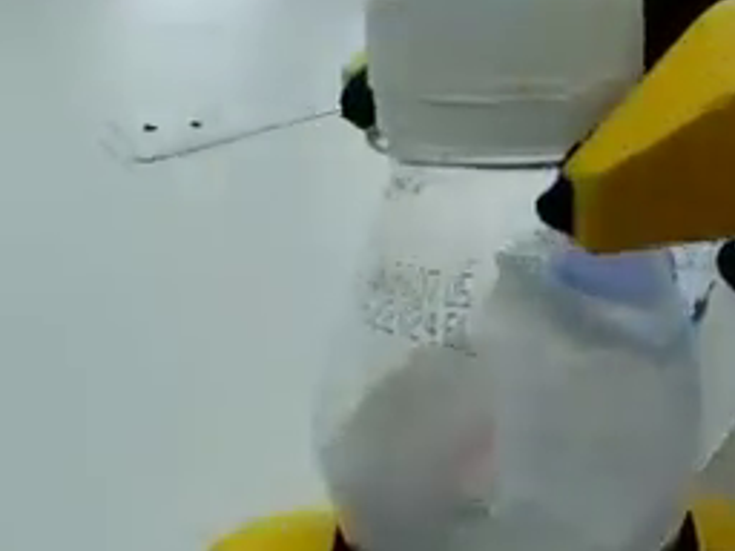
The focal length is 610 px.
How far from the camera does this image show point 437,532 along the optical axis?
0.079 meters

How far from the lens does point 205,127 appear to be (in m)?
0.404

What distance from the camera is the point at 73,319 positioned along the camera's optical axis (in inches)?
9.23

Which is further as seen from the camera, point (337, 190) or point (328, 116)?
point (328, 116)

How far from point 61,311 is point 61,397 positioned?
48 mm

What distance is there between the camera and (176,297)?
0.861ft

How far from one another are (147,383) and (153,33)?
45.4cm

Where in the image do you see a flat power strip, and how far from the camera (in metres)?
[219,124], 0.411 metres

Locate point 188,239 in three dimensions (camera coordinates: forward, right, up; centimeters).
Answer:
(29.8, -9.2, 1.7)

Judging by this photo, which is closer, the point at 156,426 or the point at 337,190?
the point at 156,426

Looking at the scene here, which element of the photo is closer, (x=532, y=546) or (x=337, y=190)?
(x=532, y=546)

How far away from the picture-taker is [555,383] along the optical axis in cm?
6.9

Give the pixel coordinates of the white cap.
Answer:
[501, 58]

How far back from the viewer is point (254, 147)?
39.7 cm

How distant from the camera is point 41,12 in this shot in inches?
21.33

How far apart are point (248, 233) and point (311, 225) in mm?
39

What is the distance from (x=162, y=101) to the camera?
422 mm

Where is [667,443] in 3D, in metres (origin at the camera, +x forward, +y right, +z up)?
(0.072, 0.039, -0.023)

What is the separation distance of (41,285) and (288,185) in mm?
167
